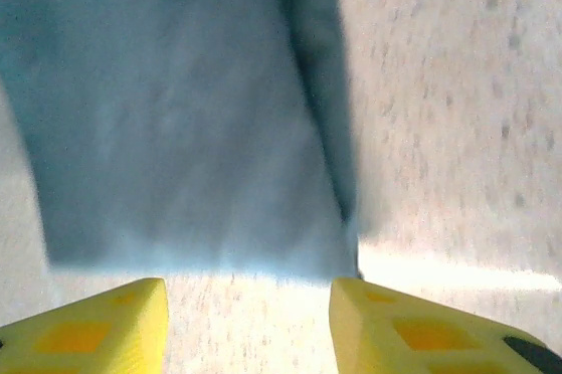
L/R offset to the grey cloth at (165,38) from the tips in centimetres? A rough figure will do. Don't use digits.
Left: four centimetres
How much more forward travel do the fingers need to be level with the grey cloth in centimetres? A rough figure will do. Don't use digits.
Fourteen centimetres
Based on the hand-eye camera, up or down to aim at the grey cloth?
Up
